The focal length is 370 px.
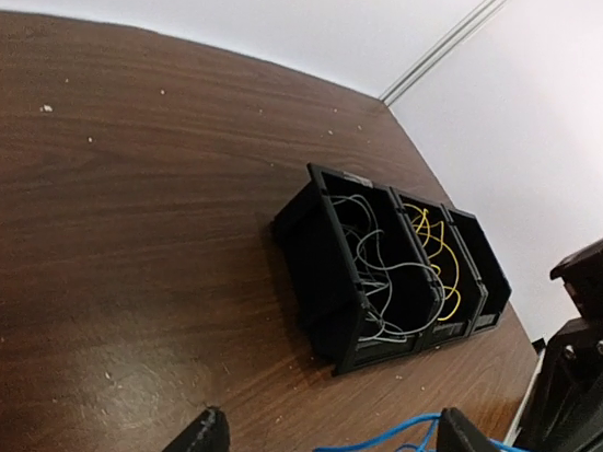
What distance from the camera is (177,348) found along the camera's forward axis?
24.0 centimetres

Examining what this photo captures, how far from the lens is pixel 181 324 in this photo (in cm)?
25.2

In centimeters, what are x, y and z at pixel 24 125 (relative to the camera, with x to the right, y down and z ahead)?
(-23.8, -8.7, 24.7)

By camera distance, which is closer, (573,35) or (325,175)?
(325,175)

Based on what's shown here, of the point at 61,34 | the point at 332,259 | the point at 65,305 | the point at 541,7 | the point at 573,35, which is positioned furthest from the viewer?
the point at 541,7

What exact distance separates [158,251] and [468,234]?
46.3cm

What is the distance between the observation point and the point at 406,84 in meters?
0.853

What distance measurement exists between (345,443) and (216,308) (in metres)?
0.158

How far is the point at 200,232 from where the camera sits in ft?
1.020

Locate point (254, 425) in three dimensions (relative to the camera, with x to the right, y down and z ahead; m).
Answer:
(-0.036, 0.143, 0.238)

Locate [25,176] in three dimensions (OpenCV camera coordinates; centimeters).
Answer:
(-21.3, -3.9, 22.9)

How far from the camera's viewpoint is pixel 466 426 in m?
0.073

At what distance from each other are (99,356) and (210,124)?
280 millimetres

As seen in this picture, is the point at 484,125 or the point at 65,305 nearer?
the point at 65,305

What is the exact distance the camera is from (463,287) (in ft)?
1.409

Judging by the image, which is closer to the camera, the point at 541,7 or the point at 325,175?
the point at 325,175

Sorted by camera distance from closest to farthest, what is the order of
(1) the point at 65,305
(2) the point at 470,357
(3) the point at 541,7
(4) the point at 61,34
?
1. (1) the point at 65,305
2. (4) the point at 61,34
3. (2) the point at 470,357
4. (3) the point at 541,7

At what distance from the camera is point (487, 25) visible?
710 millimetres

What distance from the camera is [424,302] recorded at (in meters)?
0.341

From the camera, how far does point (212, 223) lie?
0.325m

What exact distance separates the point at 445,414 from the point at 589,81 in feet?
2.712

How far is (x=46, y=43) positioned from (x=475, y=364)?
0.681 m

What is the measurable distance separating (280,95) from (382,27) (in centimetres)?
30.6
